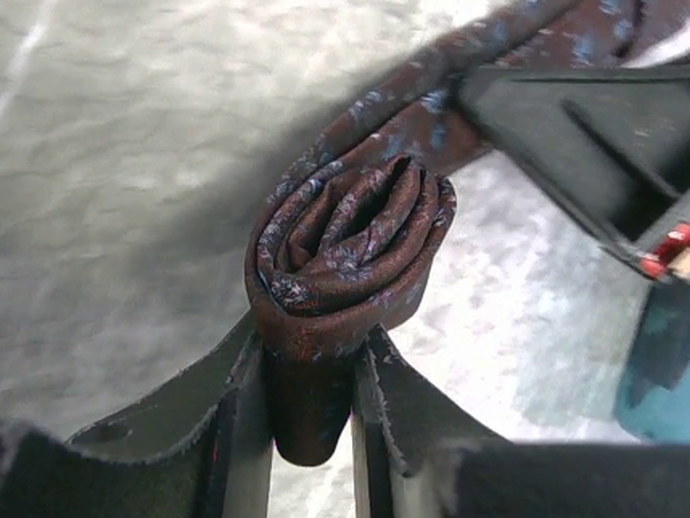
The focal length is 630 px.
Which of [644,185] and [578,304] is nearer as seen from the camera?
[644,185]

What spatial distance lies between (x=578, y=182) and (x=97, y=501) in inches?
7.66

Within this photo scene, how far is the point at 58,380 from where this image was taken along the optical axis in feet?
0.484

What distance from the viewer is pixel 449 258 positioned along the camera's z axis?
10.61 inches

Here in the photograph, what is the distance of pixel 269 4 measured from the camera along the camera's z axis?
0.162 m

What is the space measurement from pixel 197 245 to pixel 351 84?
0.071 meters

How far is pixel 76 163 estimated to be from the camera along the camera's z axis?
0.447 ft

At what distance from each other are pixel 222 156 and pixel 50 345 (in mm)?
62

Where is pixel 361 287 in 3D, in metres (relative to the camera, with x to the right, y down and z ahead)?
(0.003, 0.005, 0.115)

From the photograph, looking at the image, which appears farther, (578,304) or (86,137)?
(578,304)

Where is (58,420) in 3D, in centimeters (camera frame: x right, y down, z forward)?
(-6.9, 3.9, 15.0)

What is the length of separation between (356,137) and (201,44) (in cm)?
6.0

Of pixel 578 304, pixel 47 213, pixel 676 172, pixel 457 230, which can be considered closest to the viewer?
pixel 47 213

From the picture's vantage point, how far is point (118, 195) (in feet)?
0.478

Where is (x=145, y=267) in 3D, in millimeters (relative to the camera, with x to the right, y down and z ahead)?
(-50, 2, 157)

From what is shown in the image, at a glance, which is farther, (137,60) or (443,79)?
(443,79)

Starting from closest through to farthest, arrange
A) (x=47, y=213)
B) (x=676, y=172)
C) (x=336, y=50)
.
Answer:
1. (x=47, y=213)
2. (x=336, y=50)
3. (x=676, y=172)

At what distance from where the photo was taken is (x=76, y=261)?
143 millimetres

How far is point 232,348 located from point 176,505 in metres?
0.047

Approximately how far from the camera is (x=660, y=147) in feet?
0.677

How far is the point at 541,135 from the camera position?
21.0 centimetres

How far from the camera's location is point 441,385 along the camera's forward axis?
0.297 metres

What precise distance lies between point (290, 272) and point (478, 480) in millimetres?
84
